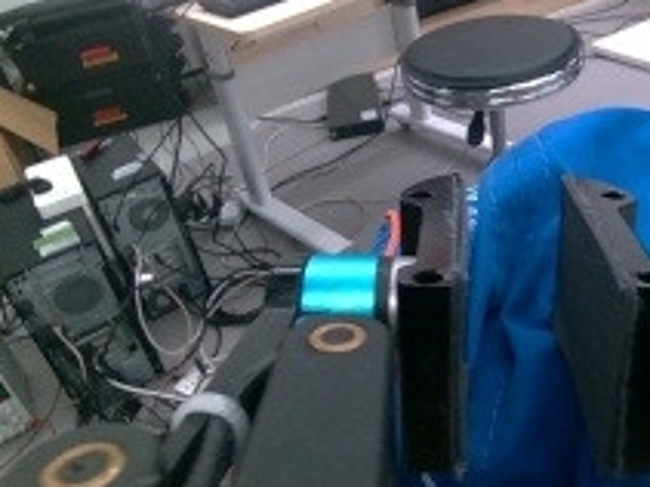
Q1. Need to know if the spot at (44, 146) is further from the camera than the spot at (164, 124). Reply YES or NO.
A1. NO

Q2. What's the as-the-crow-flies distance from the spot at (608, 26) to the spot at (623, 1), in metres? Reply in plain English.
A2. In the real scene, the spot at (608, 26) and the spot at (623, 1) are separated by 0.33 m, point to point.

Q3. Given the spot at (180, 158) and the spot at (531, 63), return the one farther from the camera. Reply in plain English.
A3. Between the spot at (180, 158) and the spot at (531, 63), the one lying at greater depth is the spot at (180, 158).

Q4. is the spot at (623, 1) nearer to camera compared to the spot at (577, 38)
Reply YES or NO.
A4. NO

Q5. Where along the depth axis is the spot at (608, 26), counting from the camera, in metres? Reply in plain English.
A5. The camera is separated from the spot at (608, 26) by 2.52 m.

